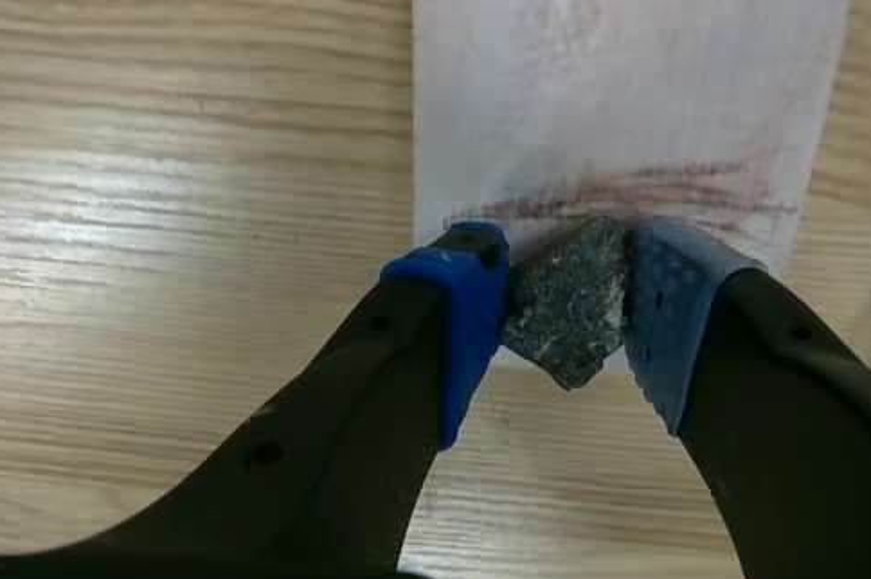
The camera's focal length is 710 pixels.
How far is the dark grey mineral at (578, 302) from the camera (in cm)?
13.2
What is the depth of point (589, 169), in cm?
10.9
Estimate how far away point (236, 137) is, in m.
0.13
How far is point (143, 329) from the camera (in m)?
0.15
